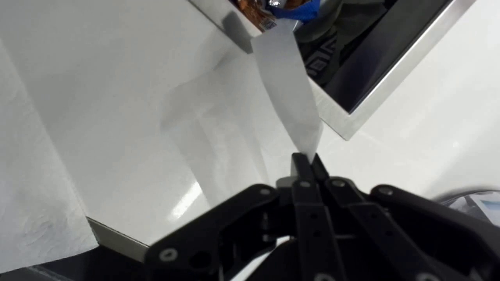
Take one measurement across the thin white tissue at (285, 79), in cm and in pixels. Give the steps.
True size ≈ 8.0 cm
Edge pixels: (272, 29), (305, 153)
Size in pixels = sqrt((305 - 272)^2 + (153 - 29)^2) = 128 px
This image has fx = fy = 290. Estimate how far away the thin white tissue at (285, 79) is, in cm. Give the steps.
Distance = focal length * true size / size in pixels = 290 * 8.0 / 128 = 18.1 cm
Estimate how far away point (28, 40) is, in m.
0.185
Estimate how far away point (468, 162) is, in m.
0.292
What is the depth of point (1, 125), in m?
0.199
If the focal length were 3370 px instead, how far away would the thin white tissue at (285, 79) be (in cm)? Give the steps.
Distance = focal length * true size / size in pixels = 3370 * 8.0 / 128 = 210.6 cm
